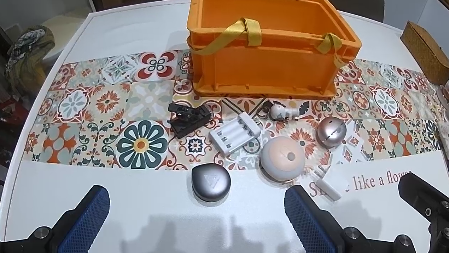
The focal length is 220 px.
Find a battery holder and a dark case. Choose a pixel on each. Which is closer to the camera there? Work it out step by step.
Battery holder: pixel (235, 134), depth: about 35.4 cm
Dark case: pixel (211, 181), depth: about 29.3 cm
Depths: 29.3 < 35.4
Closer to the camera: dark case
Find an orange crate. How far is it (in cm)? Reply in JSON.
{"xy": [265, 64], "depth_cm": 34.0}
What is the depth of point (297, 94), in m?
0.38
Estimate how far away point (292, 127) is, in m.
0.36
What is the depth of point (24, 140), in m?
0.38
